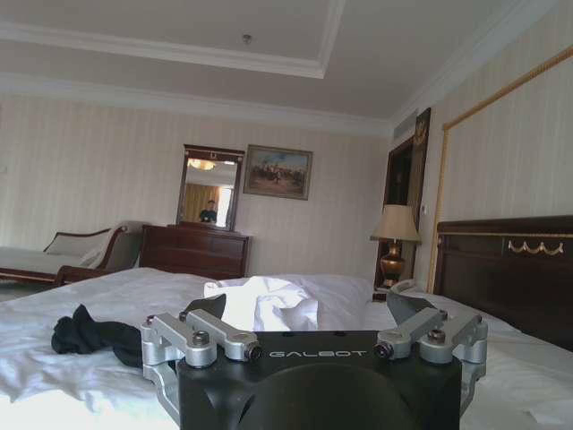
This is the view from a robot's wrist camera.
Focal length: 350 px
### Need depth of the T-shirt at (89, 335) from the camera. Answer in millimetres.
around 947 mm

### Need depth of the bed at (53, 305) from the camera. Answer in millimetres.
around 1248 mm

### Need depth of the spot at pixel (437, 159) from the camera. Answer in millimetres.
around 2925 mm

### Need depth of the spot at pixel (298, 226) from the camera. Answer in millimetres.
around 4328 mm

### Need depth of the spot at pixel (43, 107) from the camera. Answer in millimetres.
around 4277 mm

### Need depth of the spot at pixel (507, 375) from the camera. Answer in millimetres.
around 1064 mm

